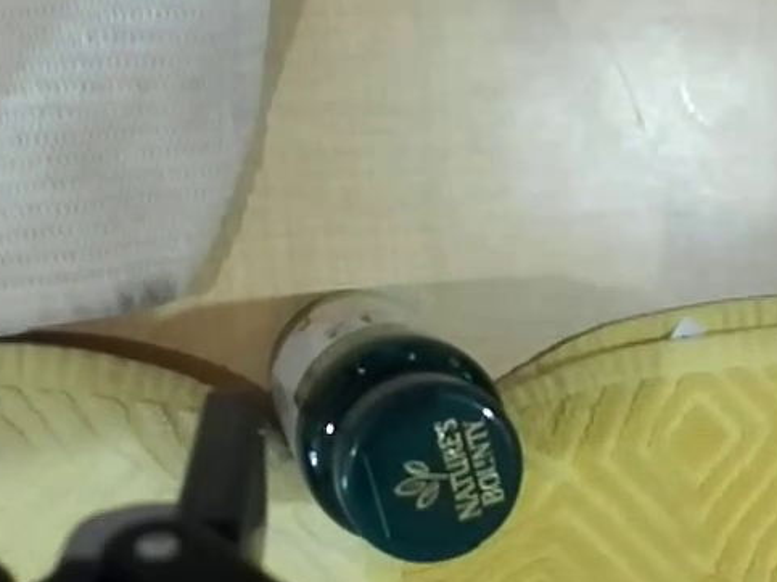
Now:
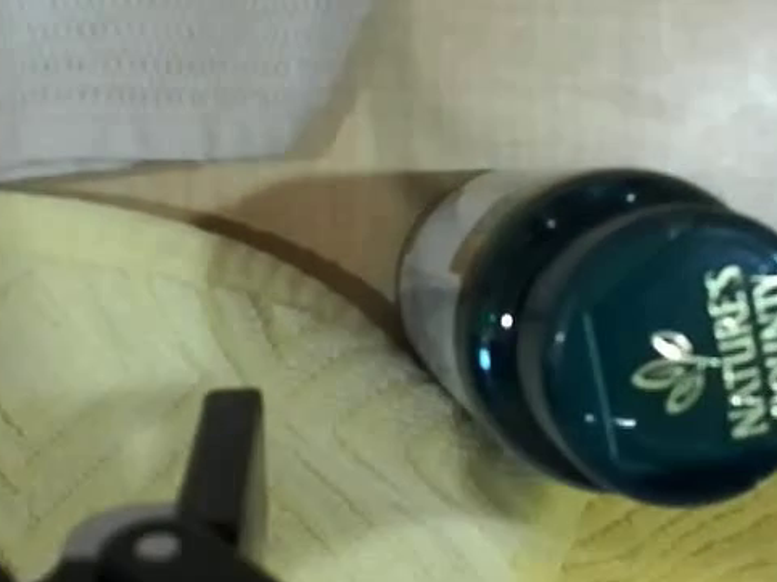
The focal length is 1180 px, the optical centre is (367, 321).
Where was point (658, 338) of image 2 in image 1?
[408, 465]
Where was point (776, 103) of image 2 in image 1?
[538, 226]
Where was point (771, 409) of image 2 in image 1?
[482, 500]
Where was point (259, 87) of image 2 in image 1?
[157, 257]
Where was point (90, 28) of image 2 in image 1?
[32, 230]
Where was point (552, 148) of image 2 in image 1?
[377, 272]
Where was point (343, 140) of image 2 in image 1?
[223, 278]
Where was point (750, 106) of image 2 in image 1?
[520, 230]
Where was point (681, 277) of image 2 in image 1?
[420, 427]
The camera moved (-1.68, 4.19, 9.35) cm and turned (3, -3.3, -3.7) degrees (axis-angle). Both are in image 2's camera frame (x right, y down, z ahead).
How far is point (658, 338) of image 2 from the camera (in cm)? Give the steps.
In image 1: (408, 465)
Lens distortion: small
Without the rotation = (408, 465) rotated by (-3, 3.3, 3.7) degrees = (465, 533)
Disparity in y = 533 - 338 = 195 px
Pixels from centre = 533 - 321 = 212 px
Depth = (focal length × move down - pixels from centre × move ahead) / disparity = (1180 × 4.19 - 212 × 9.35) / 195 = (4944.2 - 1982.2) / 195 = 2962 / 195 = 15.2 cm
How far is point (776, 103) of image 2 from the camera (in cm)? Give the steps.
In image 1: (538, 226)
Lens distortion: small
Without the rotation = (538, 226) rotated by (-3, 3.3, 3.7) degrees = (611, 301)
Disparity in y = 301 - 103 = 198 px
Pixels from centre = 301 - 321 = -20 px
Depth = (focal length × move down - pixels from centre × move ahead) / disparity = (1180 × 4.19 - (-20) × 9.35) / 198 = (4944.2 - (-187)) / 198 = 5131.2 / 198 = 25.9 cm
